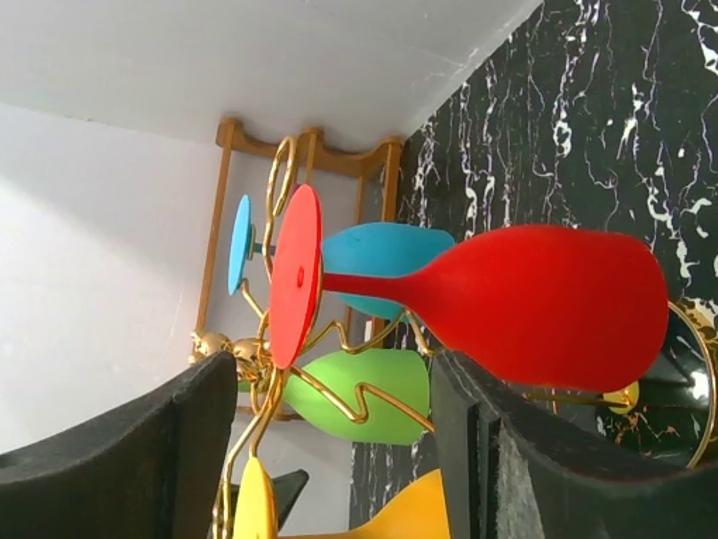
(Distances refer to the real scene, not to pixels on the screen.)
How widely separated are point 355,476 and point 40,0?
0.835 metres

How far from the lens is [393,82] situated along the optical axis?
0.830 metres

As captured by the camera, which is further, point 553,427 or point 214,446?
point 214,446

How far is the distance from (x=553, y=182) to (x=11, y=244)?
2.732 feet

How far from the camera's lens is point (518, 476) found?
8.3cm

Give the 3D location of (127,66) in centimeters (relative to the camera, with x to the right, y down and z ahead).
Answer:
(-34.3, -30.0, 83.4)

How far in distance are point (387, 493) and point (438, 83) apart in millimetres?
608

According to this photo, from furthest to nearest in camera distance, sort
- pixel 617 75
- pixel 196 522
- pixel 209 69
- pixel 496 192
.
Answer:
pixel 209 69
pixel 496 192
pixel 617 75
pixel 196 522

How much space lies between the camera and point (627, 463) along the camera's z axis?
0.225 feet

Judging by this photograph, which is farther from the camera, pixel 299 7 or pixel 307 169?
pixel 307 169

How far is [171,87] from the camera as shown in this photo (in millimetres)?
883

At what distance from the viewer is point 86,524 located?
0.230ft

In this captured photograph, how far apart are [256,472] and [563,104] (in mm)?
481

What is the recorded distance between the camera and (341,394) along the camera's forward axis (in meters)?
0.425

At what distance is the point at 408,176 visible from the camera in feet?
2.981

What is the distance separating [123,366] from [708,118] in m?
0.871

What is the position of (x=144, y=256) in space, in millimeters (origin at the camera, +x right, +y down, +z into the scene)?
(-373, -22, 965)

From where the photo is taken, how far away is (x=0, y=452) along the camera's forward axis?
2.733 feet

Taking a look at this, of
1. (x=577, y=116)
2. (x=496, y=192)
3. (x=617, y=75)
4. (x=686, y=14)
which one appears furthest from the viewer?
(x=496, y=192)

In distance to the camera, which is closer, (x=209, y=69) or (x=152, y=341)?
(x=209, y=69)

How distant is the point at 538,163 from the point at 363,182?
1.777 ft

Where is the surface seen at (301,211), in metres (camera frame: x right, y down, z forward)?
(-0.023, -0.023, 0.226)

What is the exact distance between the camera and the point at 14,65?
0.841 meters
